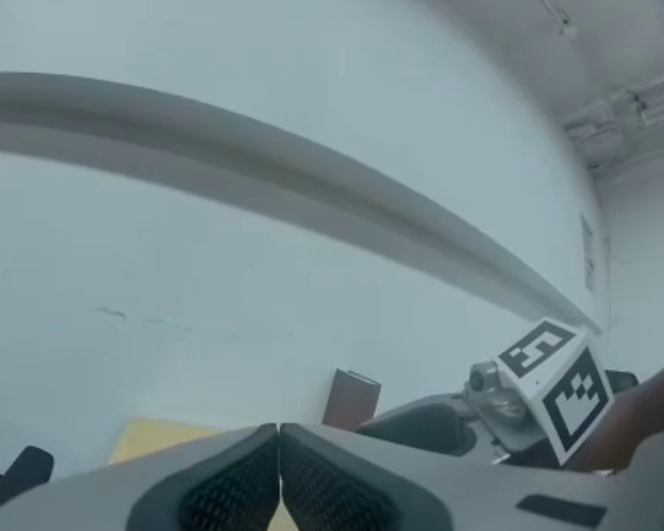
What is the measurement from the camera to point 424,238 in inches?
39.10

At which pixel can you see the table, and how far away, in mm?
[165, 438], 425 mm

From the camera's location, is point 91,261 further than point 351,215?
No

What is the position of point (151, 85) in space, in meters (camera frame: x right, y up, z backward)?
(-0.363, 0.408, -0.446)

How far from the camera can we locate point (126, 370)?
0.47 metres

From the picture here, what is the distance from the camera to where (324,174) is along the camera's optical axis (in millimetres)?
752

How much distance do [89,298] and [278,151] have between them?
0.59 metres

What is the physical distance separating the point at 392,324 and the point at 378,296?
0.357 ft

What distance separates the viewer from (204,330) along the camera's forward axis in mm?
584

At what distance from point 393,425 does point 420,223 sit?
828 mm

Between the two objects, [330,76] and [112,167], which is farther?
[330,76]

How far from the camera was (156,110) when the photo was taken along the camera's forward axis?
0.51m

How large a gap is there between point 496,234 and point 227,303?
954 mm

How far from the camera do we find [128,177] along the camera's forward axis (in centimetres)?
53.2

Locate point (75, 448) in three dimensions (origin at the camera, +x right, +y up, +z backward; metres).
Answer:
(-0.610, -0.445, -0.368)

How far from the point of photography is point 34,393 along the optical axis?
0.34 meters

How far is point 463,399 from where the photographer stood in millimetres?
227
